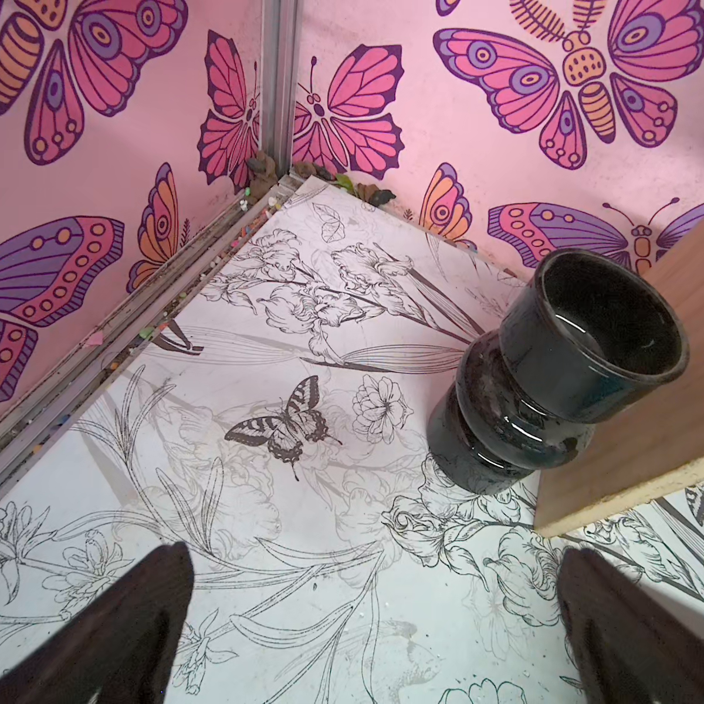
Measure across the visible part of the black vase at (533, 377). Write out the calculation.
Physical size ≈ 19.2 cm
Opposite edges: (434, 457), (650, 286)
Size in pixels = √((650 - 434)² + (457 - 286)²) = 275 px
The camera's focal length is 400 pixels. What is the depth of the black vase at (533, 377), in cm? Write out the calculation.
Depth = focal length · physical size / size in pixels = 400 · 19.2 / 275 = 27.9 cm
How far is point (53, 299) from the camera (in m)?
0.324
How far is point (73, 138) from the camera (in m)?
0.287
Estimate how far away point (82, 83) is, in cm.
27.8
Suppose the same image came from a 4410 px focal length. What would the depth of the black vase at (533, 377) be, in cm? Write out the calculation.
Depth = focal length · physical size / size in pixels = 4410 · 19.2 / 275 = 307.9 cm
